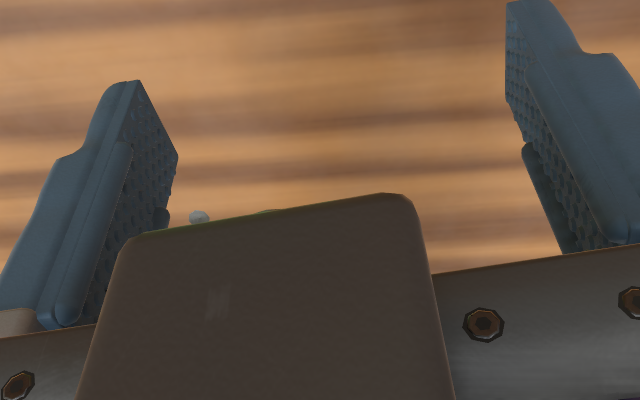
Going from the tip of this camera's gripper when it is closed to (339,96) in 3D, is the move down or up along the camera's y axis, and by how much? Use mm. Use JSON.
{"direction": "up", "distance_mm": 25}

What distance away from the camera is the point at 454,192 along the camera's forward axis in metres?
0.359

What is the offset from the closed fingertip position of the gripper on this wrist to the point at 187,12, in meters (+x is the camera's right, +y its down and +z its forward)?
(-0.065, -0.060, 0.121)

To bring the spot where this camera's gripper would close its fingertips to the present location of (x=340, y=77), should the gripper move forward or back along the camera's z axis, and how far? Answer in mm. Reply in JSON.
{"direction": "forward", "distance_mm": 146}

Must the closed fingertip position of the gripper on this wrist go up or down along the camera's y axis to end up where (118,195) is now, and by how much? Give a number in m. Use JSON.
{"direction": "down", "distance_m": 0.030}

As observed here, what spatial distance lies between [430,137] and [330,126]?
0.058 m

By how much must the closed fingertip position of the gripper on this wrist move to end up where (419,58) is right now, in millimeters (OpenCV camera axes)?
(49, -42, 138)

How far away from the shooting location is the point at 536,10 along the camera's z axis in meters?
0.132

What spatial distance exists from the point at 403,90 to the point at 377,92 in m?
0.014

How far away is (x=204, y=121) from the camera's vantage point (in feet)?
1.053

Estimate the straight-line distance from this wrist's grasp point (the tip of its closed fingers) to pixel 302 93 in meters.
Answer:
0.155

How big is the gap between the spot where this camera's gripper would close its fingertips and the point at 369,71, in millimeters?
150

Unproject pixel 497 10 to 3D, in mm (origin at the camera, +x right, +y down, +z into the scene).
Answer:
(85, -91, 275)

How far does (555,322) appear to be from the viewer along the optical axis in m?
0.066

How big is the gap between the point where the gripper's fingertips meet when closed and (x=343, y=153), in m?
0.182

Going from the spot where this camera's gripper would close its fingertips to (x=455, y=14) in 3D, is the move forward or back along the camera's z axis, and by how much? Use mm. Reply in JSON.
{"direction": "forward", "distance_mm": 121}

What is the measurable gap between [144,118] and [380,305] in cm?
11.9

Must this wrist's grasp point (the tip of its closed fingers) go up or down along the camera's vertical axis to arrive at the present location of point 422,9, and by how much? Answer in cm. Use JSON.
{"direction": "up", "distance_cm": 6.1}

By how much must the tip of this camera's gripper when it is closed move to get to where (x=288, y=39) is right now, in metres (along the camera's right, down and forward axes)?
(-0.017, -0.049, 0.131)

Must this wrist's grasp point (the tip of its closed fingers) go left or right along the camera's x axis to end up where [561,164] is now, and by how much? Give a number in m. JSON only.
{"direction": "right", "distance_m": 0.046}
